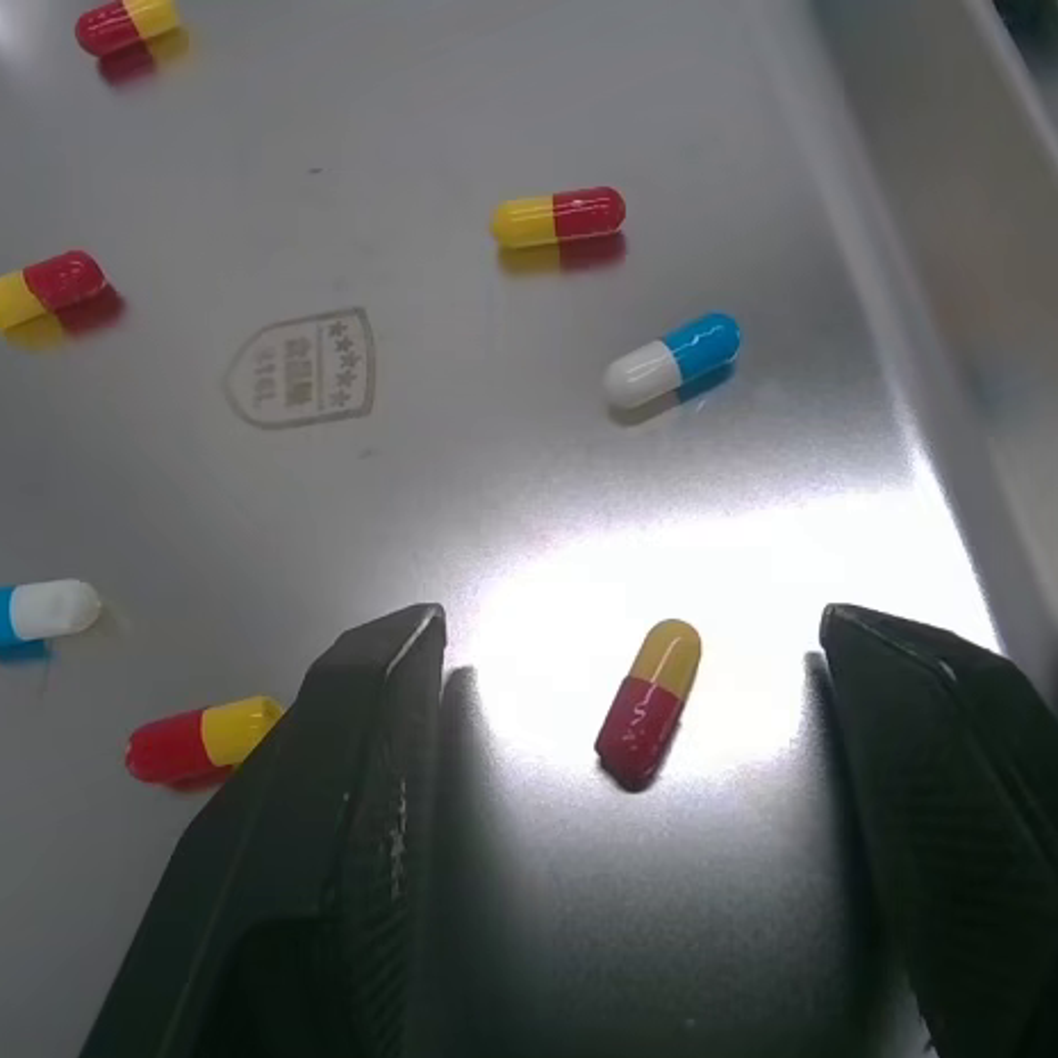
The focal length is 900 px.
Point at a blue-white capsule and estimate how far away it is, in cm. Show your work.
Location: (701, 346)
Edge pixels: (605, 392), (737, 331)
Apparent size = sqrt((737 - 605)^2 + (392 - 331)^2) = 145 px
True size: about 2.0 cm
Distance = focal length * true size / apparent size = 900 * 2.0 / 145 = 12.4 cm
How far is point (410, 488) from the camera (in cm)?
12.5
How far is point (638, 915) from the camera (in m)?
0.099
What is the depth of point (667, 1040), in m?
0.094
